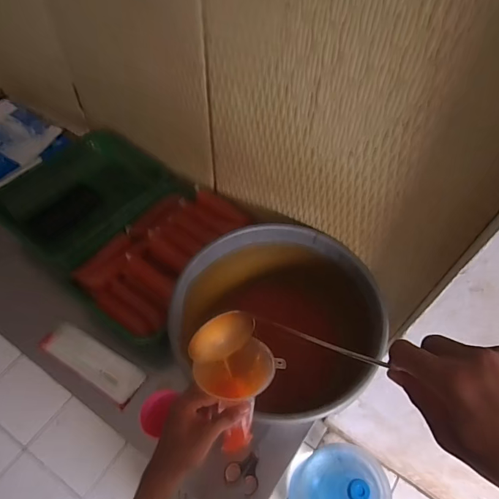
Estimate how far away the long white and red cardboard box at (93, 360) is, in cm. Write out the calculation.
Opposite edges: (53, 331), (136, 392)
Actual span ≈ 20.2 cm
Apparent span = √((136 - 53)² + (392 - 331)²) = 103 px
Focal length ≈ 380 px
Depth = focal length · actual span / apparent span = 380 · 20.2 / 103 = 74.5 cm
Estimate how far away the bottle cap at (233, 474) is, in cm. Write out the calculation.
Opposite edges: (232, 462), (232, 483)
Actual span ≈ 3.8 cm
Apparent span = 483 - 462 = 21 px
Depth = focal length · actual span / apparent span = 380 · 3.8 / 21 = 68.8 cm
